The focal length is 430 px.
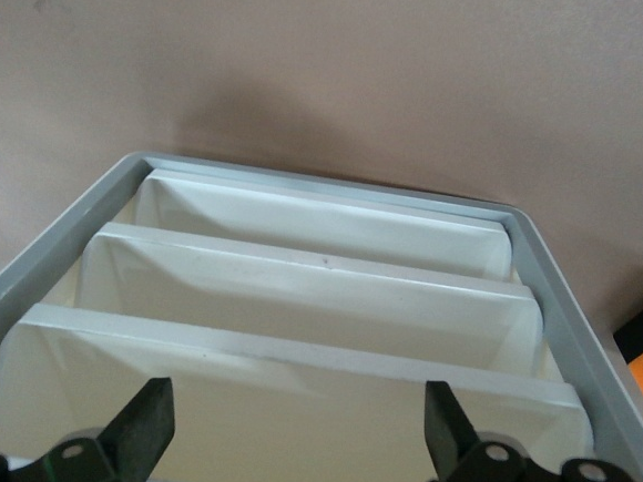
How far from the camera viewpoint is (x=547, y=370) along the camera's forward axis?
0.722ft

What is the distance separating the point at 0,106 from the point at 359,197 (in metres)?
0.278

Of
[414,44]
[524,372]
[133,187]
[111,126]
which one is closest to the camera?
[524,372]

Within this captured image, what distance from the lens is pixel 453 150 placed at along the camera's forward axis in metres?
0.288

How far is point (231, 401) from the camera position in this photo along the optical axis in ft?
0.673

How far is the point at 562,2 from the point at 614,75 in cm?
5.4

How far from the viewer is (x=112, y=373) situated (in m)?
0.204

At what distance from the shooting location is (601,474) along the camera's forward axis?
0.306 feet

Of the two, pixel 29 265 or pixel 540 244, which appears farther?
pixel 540 244

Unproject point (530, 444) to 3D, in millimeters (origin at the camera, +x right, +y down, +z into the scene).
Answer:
(98, 95, 198)

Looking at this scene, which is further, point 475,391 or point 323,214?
point 323,214

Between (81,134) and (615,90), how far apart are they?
36.5 cm

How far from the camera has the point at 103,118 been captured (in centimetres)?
31.5

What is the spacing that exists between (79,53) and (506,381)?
32.7 cm

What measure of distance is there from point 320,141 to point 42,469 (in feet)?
0.795

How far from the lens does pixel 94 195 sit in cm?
25.7

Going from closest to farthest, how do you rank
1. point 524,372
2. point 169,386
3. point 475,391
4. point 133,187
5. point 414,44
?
point 169,386
point 475,391
point 524,372
point 414,44
point 133,187

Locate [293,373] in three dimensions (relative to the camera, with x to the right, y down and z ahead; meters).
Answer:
(-0.013, 0.060, 0.193)

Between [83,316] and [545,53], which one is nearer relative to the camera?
[83,316]

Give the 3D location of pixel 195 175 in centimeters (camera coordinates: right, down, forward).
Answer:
(-8.9, -4.6, 30.4)

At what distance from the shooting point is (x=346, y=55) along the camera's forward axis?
265mm

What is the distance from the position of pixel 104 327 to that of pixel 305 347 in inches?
3.58

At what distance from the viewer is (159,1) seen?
0.866ft
